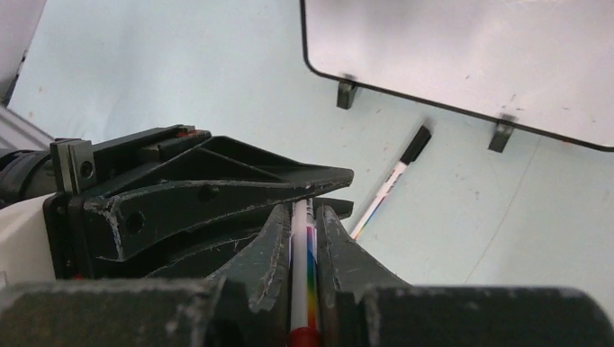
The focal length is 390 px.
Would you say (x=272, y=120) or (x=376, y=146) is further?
(x=272, y=120)

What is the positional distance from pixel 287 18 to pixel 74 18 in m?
0.335

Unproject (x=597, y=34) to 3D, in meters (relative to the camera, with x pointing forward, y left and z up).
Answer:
(0.263, -0.200, 0.096)

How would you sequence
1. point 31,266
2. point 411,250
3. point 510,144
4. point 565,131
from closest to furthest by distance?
point 31,266
point 565,131
point 510,144
point 411,250

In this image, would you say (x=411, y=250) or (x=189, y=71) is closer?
(x=411, y=250)

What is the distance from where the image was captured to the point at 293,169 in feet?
0.686

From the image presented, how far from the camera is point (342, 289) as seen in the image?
7.3cm

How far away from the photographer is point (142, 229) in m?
0.139

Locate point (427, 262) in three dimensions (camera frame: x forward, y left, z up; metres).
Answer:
(0.385, -0.120, -0.089)

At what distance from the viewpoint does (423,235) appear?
1.270ft

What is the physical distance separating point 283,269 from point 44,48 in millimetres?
648

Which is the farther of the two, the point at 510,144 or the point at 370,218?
the point at 370,218

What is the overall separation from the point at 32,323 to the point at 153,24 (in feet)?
1.779

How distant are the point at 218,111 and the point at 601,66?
373 millimetres

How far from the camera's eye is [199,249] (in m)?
0.161

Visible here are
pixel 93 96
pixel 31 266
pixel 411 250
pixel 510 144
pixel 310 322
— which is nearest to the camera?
pixel 310 322

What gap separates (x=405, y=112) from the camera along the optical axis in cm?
39.5

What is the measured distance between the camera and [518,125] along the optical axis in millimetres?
341

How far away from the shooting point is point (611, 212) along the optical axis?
0.335 meters

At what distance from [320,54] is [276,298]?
0.342 meters

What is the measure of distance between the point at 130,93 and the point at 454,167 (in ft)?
1.361

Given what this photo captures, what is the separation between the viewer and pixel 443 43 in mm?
318

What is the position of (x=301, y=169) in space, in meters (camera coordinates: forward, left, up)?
(0.210, 0.003, 0.002)
